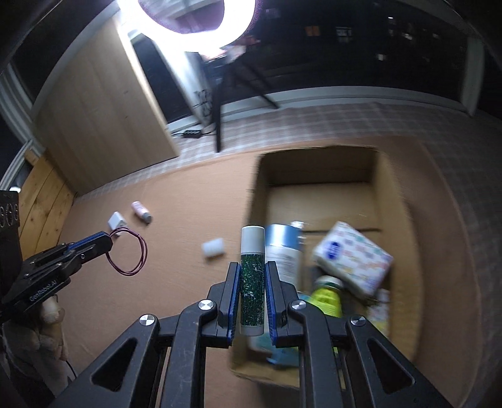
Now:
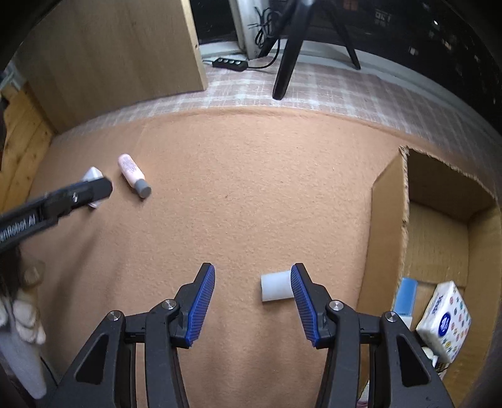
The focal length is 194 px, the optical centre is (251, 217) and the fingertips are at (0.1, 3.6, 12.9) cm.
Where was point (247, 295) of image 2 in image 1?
[201, 258]
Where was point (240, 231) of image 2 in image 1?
[198, 227]
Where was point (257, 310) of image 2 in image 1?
[206, 265]
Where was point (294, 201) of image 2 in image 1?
[224, 205]
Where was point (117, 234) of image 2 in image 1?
[133, 246]
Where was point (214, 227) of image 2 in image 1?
[186, 229]
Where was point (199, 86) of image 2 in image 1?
[173, 154]
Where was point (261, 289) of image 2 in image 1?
[204, 252]
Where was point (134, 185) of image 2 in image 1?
[142, 216]
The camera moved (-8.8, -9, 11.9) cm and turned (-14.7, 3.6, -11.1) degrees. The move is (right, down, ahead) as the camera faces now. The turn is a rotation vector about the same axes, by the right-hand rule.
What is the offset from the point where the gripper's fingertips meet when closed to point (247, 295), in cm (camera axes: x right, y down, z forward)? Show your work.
Same point in image 1: (201, 258)
Lens distortion: small
Without the rotation = (201, 258) rotated by (14.7, -3.6, 11.1) degrees = (186, 197)
Disparity in y = 197 − 295 = -98 px
Pixels from centre = 197 − 217 = -20 px
Depth = (focal length × move down − pixels from centre × move ahead) ÷ disparity = (194 × (-9) − (-20) × 11.9) ÷ (-98) = (-1746 − (-238)) ÷ (-98) = -1508 ÷ (-98) = 15.4 cm
Right of the camera ≈ -0.3 cm
Down from the camera ≈ 6.6 cm
From the fingertips = (right, down, depth) − fingertips = (-0.3, 6.6, 15.4) − (0.1, 3.6, 12.9) = (-0.4, 3.0, 2.5) cm
Between the fingers? no
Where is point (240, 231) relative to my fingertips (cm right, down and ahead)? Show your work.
Same point in image 1: (198, 227)
Lens distortion: small
Without the rotation = (198, 227) rotated by (14.7, -3.6, 11.1) degrees = (187, 164)
Disparity in y = 164 − 231 = -67 px
Pixels from centre = 164 − 217 = -53 px
Depth = (focal length × move down − pixels from centre × move ahead) ÷ disparity = (194 × (-9) − (-53) × 11.9) ÷ (-67) = (-1746 − (-630.7)) ÷ (-67) = -1115.3 ÷ (-67) = 16.6 cm
Right of the camera = (x − centre x) × depth ÷ focal length = (240 − 251) × 16.6 ÷ 194 = -0.9 cm
Down from the camera = (y − centre y) × depth ÷ focal length = (231 − 217) × 16.6 ÷ 194 = 1.2 cm
From the fingertips = (right, down, depth) − fingertips = (-0.9, 1.2, 16.6) − (0.1, 3.6, 12.9) = (-1.0, -2.4, 3.7) cm
Between the fingers? no
